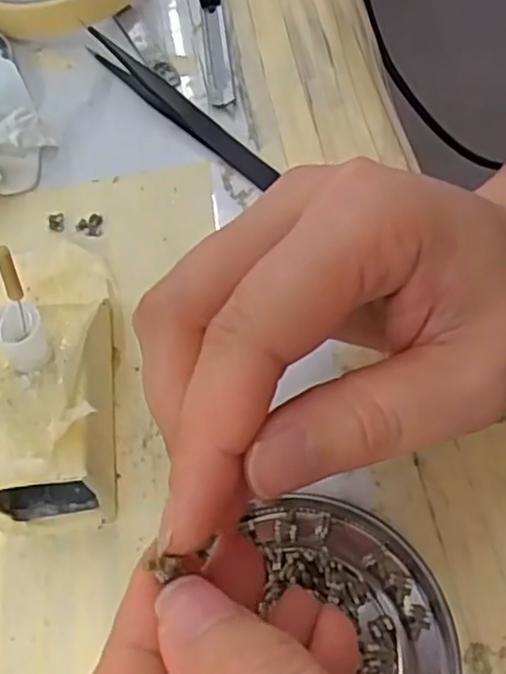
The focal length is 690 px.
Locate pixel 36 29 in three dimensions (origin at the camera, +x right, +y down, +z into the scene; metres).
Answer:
(-0.102, -0.146, 0.324)

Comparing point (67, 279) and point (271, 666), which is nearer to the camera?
point (271, 666)

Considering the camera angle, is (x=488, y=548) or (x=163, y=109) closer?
(x=488, y=548)

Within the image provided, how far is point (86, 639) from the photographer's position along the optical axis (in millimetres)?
188

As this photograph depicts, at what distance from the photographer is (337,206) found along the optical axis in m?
0.14

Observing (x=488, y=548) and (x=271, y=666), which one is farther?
(x=488, y=548)

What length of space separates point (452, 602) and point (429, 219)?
0.347ft

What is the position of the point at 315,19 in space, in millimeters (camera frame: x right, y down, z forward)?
(29, -146, 313)

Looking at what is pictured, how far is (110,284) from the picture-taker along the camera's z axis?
0.673 feet

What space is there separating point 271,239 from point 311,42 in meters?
0.20

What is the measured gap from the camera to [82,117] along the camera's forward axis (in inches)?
11.93

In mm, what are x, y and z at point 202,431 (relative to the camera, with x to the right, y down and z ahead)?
(-9, 18, 130)

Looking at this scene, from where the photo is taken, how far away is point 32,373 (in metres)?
0.19

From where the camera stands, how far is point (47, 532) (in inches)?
8.01

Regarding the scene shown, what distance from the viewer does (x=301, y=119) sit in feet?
0.94

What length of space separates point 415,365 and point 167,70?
220mm

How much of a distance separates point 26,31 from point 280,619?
0.30 meters

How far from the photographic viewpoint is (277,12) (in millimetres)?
322

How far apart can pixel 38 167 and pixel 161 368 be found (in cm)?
17.0

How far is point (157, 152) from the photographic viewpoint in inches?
11.33

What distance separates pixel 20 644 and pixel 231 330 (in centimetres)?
11.8

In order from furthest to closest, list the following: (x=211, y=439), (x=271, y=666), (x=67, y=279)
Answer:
(x=67, y=279) → (x=211, y=439) → (x=271, y=666)

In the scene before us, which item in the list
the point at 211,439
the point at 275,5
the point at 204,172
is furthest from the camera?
the point at 275,5
